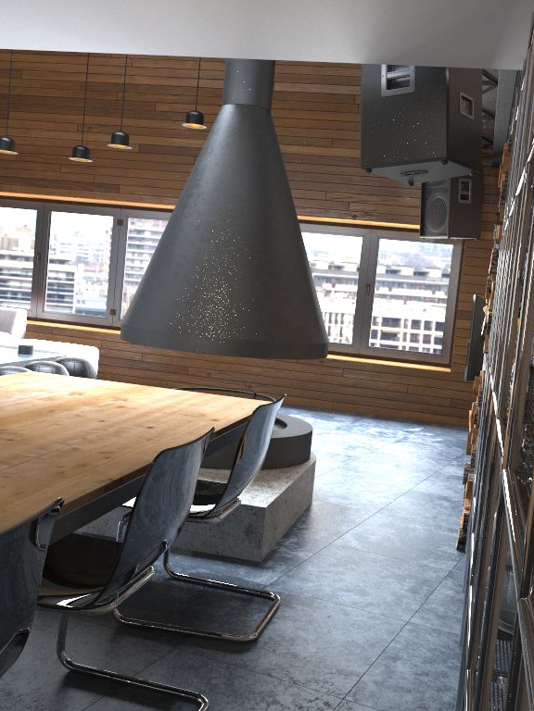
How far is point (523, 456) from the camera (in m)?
4.053
